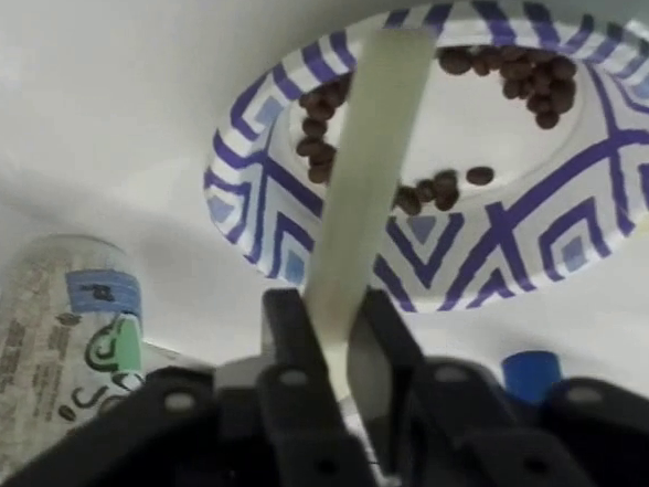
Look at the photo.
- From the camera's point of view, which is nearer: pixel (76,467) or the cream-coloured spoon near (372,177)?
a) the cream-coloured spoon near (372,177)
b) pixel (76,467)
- b)
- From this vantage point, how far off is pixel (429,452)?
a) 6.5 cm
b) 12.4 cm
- b)
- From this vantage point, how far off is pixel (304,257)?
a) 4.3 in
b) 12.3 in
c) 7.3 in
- b)
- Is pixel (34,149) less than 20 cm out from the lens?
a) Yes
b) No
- b)
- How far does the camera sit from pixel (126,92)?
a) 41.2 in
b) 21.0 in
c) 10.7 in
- c)
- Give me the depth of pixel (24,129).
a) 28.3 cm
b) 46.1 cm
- a)
